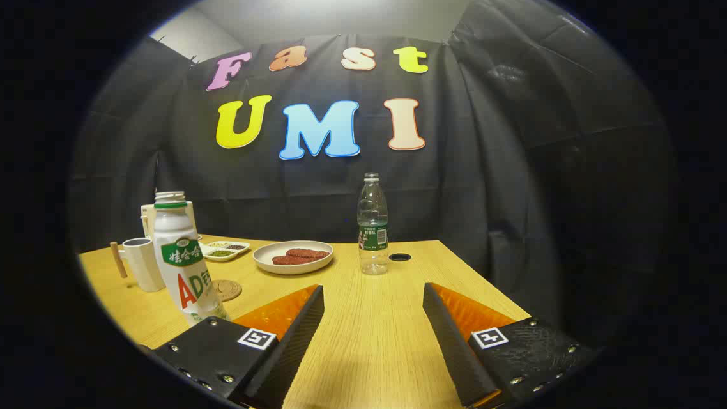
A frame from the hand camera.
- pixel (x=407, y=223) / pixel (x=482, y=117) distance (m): 0.626
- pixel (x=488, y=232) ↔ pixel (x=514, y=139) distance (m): 0.468
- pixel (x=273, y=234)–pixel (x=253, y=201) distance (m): 0.188
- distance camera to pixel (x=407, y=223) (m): 0.821
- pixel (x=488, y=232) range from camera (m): 0.733
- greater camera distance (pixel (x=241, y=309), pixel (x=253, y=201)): pixel (x=253, y=201)
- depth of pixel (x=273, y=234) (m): 0.835
